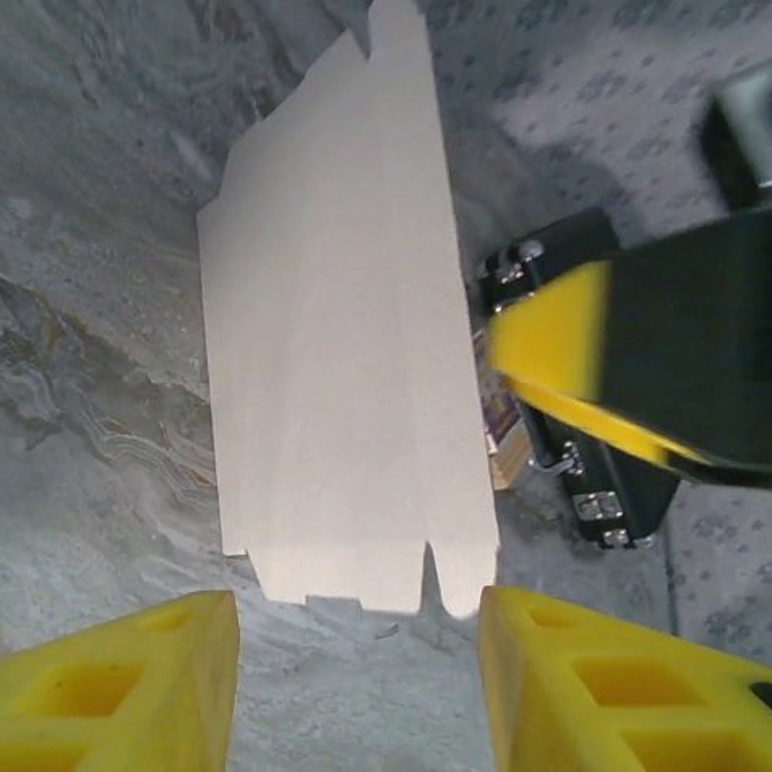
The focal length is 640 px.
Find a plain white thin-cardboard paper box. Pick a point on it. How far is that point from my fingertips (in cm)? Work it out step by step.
Where the fingertips would meet: at (355, 623), depth ≈ 9.3 cm
Plain white thin-cardboard paper box: at (347, 432), depth ≈ 25.8 cm
Ahead = object depth − fingertip depth = 25.8 − 9.3 = 16.5 cm
Right of the fingertips ≈ -0.1 cm
Down from the fingertips ≈ -1.5 cm
Total distance = √(ahead² + right² + down²) = √(16.5² + (-0.1)² + (-1.5)²) = 16.6 cm
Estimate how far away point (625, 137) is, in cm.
71.1
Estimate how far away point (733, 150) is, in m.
0.201
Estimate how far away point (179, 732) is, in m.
0.066
